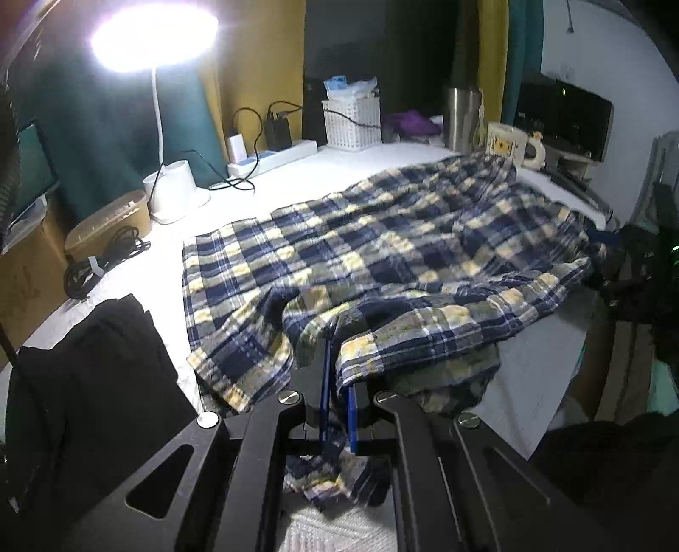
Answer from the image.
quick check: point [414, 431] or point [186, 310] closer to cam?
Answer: point [414, 431]
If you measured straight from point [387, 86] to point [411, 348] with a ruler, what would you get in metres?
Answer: 0.689 m
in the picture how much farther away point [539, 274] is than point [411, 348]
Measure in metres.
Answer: 0.050 m
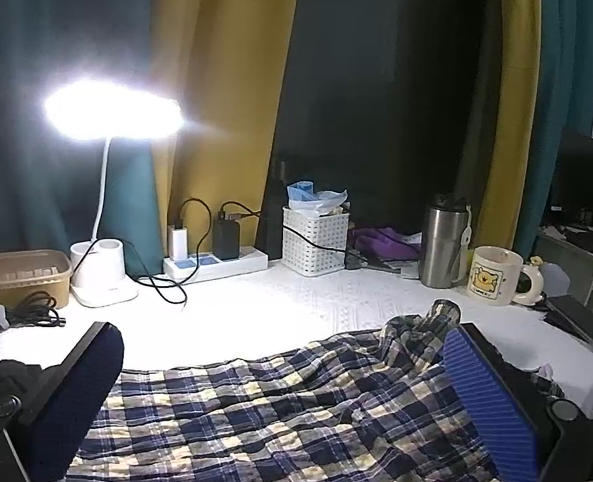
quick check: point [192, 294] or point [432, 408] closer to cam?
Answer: point [432, 408]
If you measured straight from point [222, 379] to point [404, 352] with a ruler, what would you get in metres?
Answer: 0.194 m
